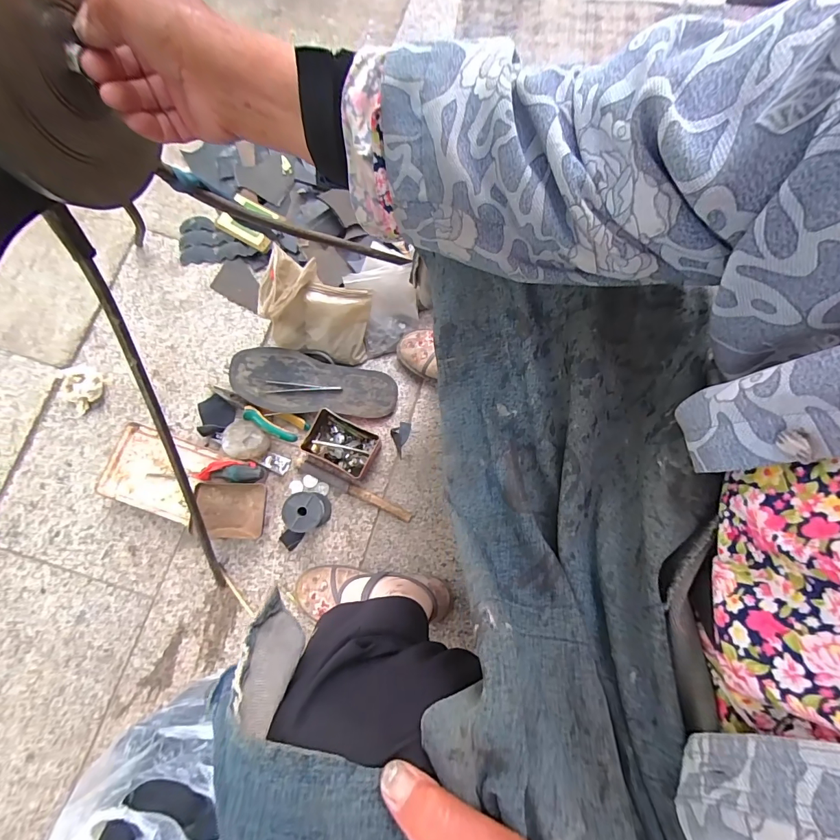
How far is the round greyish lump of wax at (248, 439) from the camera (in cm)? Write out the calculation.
Edge pixels: (220, 440), (270, 440)
True size parallel to the image plane: about 8.5 cm
Apparent size = 270 - 220 = 50 px
Focal length: about 400 px
Depth = focal length * true size / apparent size = 400 * 8.5 / 50 = 68.0 cm
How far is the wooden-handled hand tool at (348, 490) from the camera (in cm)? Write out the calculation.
Edge pixels: (295, 461), (411, 519)
True size parallel to the image plane: about 22.6 cm
Apparent size = sqrt((411 - 295)^2 + (519 - 461)^2) = 130 px
Depth = focal length * true size / apparent size = 400 * 22.6 / 130 = 69.5 cm
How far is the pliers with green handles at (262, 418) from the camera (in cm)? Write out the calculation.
Edge pixels: (211, 388), (305, 428)
True size parallel to the image plane: about 17.9 cm
Apparent size = sqrt((305 - 211)^2 + (428 - 388)^2) = 102 px
Depth = focal length * true size / apparent size = 400 * 17.9 / 102 = 70.2 cm
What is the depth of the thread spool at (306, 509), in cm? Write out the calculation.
Edge pixels: (281, 512), (331, 512)
True size parallel to the image plane: about 8.1 cm
Apparent size = 331 - 281 = 50 px
Depth = focal length * true size / apparent size = 400 * 8.1 / 50 = 64.8 cm
